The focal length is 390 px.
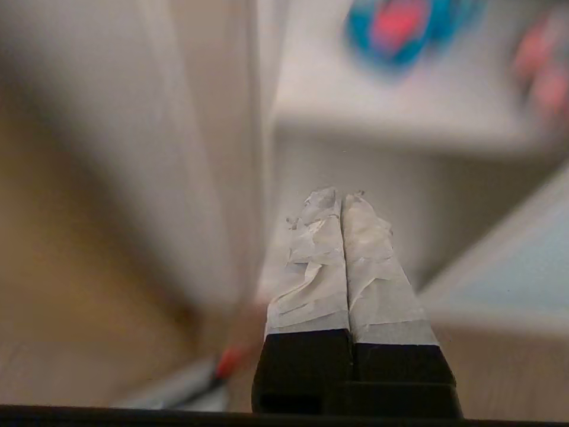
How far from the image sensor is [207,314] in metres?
0.877

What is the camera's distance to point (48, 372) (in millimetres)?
816

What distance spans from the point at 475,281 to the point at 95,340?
0.678 m

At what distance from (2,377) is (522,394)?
1112mm

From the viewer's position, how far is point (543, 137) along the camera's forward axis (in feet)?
1.595

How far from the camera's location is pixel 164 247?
57.4cm

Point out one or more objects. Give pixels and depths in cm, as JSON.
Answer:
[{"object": "blurred pink plush toy", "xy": [565, 77], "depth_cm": 45.5}]

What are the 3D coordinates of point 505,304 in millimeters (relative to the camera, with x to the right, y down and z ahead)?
(451, 185, 769)

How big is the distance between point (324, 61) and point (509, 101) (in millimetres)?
261

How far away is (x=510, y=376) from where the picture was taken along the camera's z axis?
2.800 ft

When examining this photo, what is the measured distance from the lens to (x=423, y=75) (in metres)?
0.543

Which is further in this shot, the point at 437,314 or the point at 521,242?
the point at 437,314

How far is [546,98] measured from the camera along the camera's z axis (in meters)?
0.459

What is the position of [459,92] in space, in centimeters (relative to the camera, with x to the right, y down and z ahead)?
(24.0, -16.6, 52.5)

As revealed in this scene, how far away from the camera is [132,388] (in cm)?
80.8

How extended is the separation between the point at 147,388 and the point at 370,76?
0.737 metres

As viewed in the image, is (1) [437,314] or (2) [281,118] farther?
(1) [437,314]
